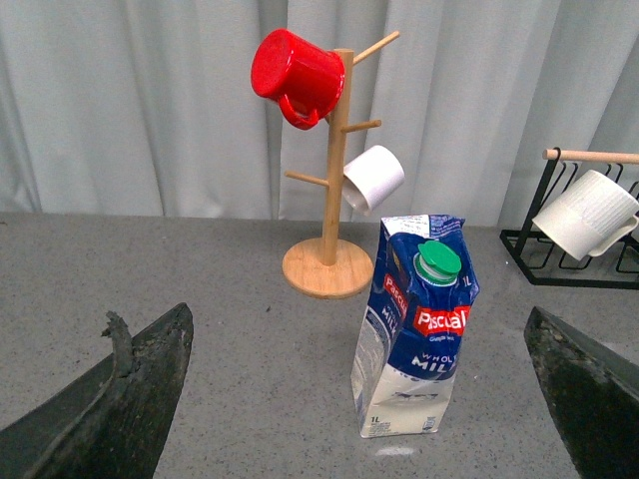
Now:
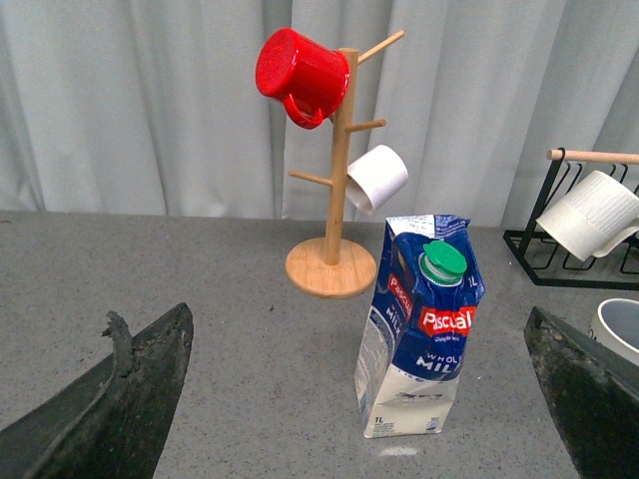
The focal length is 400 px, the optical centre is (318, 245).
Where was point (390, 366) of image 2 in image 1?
[386, 366]
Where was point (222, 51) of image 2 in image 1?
[218, 52]
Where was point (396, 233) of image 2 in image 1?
[391, 233]
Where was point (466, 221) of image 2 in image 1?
[461, 220]
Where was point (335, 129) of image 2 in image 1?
[331, 129]
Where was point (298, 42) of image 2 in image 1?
[293, 43]
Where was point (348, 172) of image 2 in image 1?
[345, 172]
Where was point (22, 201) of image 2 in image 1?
[18, 202]
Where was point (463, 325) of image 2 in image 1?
[458, 325]
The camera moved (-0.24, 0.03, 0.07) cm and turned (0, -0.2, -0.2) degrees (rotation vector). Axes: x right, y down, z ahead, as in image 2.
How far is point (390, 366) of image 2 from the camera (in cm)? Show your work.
In image 1: (386, 366)
Lens distortion: small
Corrected for the turn = (386, 366) rotated by (0, 0.2, 0.2) degrees = (387, 366)
Disparity in x = 387 − 390 = -3 px, too small to triangulate
Depth ≈ 30.7 cm
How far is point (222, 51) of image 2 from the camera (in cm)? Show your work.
In image 1: (218, 52)
Lens distortion: small
Corrected for the turn = (218, 52) rotated by (0, 0.2, 0.2) degrees = (220, 52)
Disparity in x = 220 − 222 = -2 px, too small to triangulate
Depth ≈ 53.6 cm
